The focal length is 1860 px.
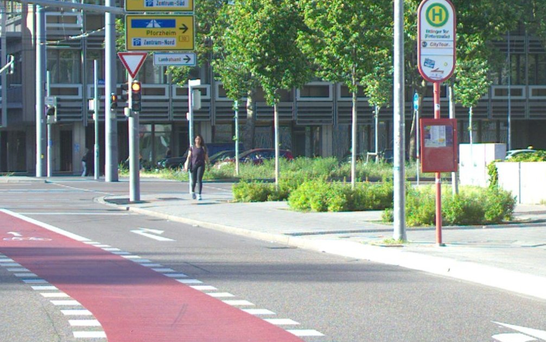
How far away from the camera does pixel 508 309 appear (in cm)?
1755

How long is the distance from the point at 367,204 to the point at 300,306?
22335 millimetres

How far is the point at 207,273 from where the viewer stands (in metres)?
22.0

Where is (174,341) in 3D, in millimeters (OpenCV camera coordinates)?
(-758, 1303, 14347)

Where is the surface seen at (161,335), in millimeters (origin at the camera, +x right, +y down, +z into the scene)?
(-885, 1291, 14781)

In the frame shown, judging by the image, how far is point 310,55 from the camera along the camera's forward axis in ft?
157

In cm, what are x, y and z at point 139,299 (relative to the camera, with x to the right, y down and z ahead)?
(-130, 124, 1818)

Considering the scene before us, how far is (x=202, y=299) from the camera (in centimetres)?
1833

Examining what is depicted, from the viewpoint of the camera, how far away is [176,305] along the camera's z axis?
17727 mm

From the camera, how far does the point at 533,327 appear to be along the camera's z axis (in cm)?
1578

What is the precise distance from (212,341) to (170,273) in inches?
293

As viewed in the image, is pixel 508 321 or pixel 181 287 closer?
pixel 508 321

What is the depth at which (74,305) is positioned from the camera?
17473mm

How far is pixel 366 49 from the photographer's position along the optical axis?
40466mm

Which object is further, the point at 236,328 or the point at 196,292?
the point at 196,292

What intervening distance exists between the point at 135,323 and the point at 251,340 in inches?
64.4

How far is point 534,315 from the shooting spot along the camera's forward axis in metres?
17.0

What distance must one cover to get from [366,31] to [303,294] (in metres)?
21.8

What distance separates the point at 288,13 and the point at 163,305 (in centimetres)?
3003

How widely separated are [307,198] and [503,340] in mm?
27008
